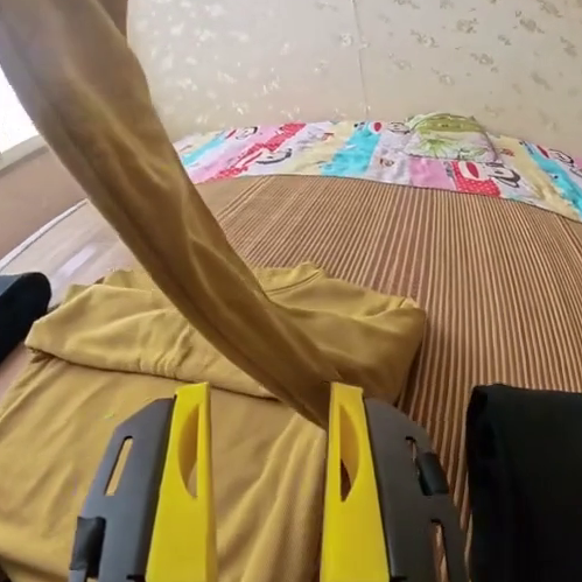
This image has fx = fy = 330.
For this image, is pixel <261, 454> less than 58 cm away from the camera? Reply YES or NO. YES
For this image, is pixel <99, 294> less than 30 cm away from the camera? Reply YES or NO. NO
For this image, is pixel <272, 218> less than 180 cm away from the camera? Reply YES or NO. YES
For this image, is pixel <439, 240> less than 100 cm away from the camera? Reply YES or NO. YES
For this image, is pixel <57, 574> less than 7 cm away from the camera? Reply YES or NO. NO
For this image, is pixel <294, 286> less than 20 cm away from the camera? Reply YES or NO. NO
